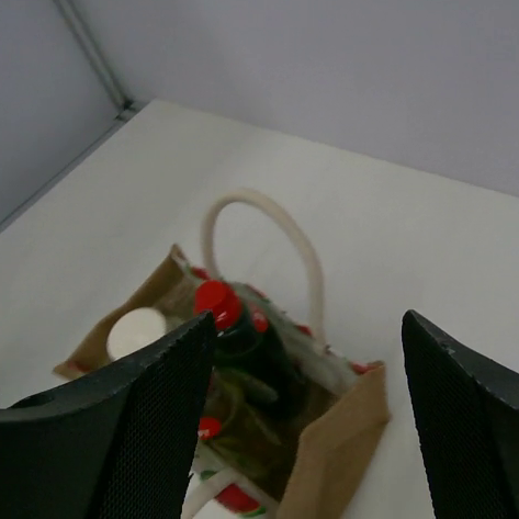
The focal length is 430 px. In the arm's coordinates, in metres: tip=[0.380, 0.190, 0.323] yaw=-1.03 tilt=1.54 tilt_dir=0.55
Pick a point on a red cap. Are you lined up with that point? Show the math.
Red cap: pixel (216, 299)
Going straight down, the gripper lands at: (350, 483)
Offset right in the picture ≈ -0.074 m
Offset up in the picture ≈ 0.078 m
Picture right, in the arm's axes = (cos(yaw), sin(yaw)) = (cos(-1.03), sin(-1.03)) = (0.515, -0.857)
Picture up, in the arm's axes = (-sin(yaw), cos(yaw)) = (0.857, 0.515)
Move = offset right * picture right + offset up * picture up = -0.074 * (0.515, -0.857) + 0.078 * (0.857, 0.515) = (0.029, 0.104) m
Target = tip + move = (0.380, 0.190) + (0.029, 0.104) = (0.409, 0.294) m
Length of the move = sqrt(0.029^2 + 0.104^2) = 0.108 m
Lined up (within 0.02 m)? 0.108 >= 0.02, so no
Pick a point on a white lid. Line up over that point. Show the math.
White lid: pixel (140, 327)
Going straight down, the gripper lands at: (350, 483)
Offset right in the picture ≈ -0.154 m
Offset up in the picture ≈ 0.090 m
Picture right, in the arm's axes = (cos(yaw), sin(yaw)) = (cos(-1.03), sin(-1.03)) = (0.515, -0.857)
Picture up, in the arm's axes = (-sin(yaw), cos(yaw)) = (0.857, 0.515)
Move = offset right * picture right + offset up * picture up = -0.154 * (0.515, -0.857) + 0.090 * (0.857, 0.515) = (-0.002, 0.178) m
Target = tip + move = (0.380, 0.190) + (-0.002, 0.178) = (0.378, 0.368) m
Length of the move = sqrt((-0.002)^2 + 0.178^2) = 0.178 m
Lined up already (within 0.02 m)? 0.178 >= 0.02, so no
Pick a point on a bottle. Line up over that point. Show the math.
Bottle: pixel (250, 354)
Going straight down, the gripper lands at: (350, 483)
Offset right in the picture ≈ -0.064 m
Offset up in the picture ≈ 0.066 m
Picture right, in the arm's axes = (cos(yaw), sin(yaw)) = (cos(-1.03), sin(-1.03)) = (0.515, -0.857)
Picture up, in the arm's axes = (-sin(yaw), cos(yaw)) = (0.857, 0.515)
Move = offset right * picture right + offset up * picture up = -0.064 * (0.515, -0.857) + 0.066 * (0.857, 0.515) = (0.024, 0.089) m
Target = tip + move = (0.380, 0.190) + (0.024, 0.089) = (0.404, 0.279) m
Length of the move = sqrt(0.024^2 + 0.089^2) = 0.092 m
Lined up already (within 0.02 m)? 0.092 >= 0.02, so no
